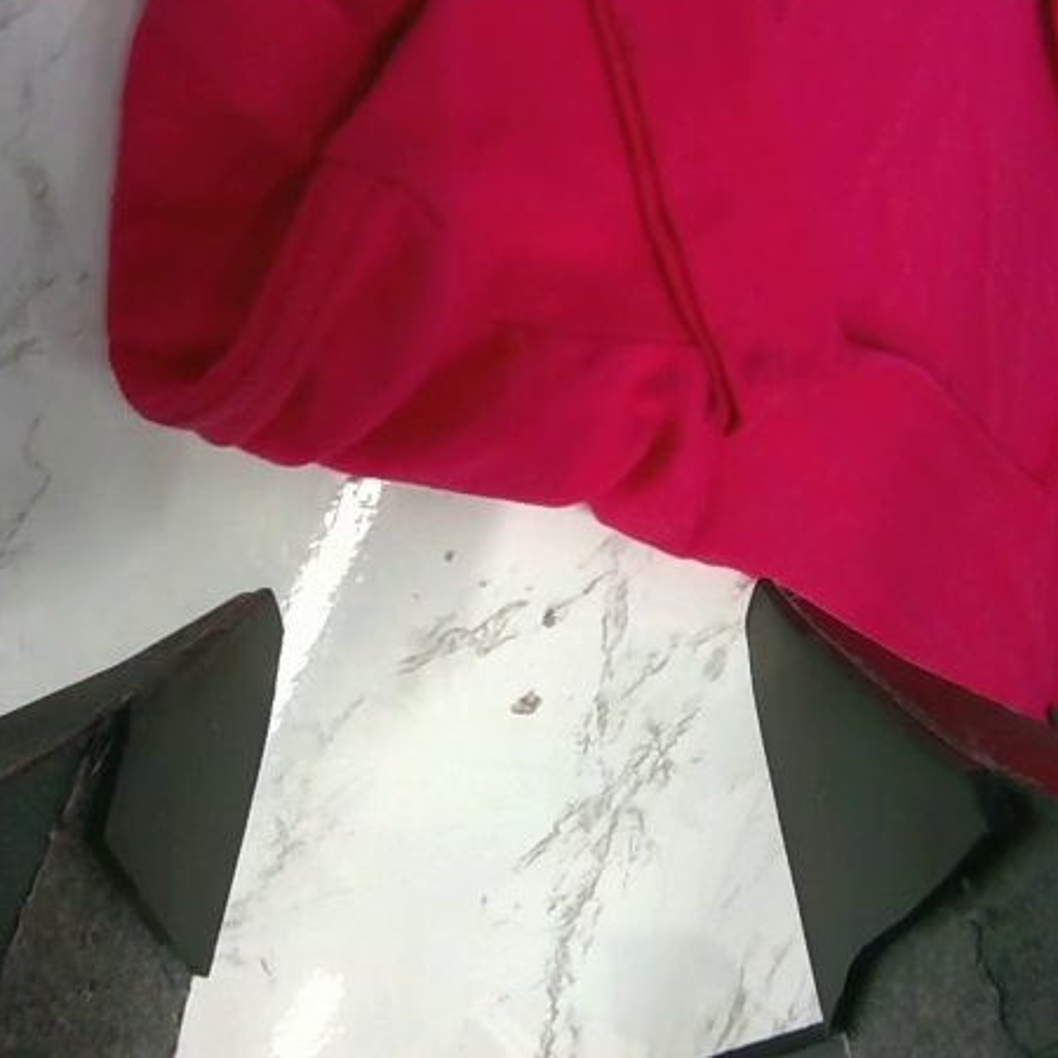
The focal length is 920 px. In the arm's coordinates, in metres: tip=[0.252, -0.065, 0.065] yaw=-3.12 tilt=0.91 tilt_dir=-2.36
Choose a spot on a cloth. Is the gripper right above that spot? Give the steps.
Cloth: pixel (483, 205)
Going straight down, the gripper lands at: (318, 527)
Offset right in the image ≈ 0.037 m
Offset up in the image ≈ 0.063 m
Image right, in the arm's axes = (cos(yaw), sin(yaw)) = (cos(-3.12), sin(-3.12)) = (-1.000, -0.022)
Image up, in the arm's axes = (-sin(yaw), cos(yaw)) = (0.022, -1.000)
Move = offset right × image right + offset up × image up = 0.037 × (-1.000, -0.022) + 0.063 × (0.022, -1.000) = (-0.036, -0.064) m
Goal = tip + move = (0.252, -0.065) + (-0.036, -0.064) = (0.216, -0.129) m
Length of the move = √((-0.036)² + (-0.064)²) = 0.073 m
Lined up (within 0.02 m)? 0.073 ≥ 0.02, so no
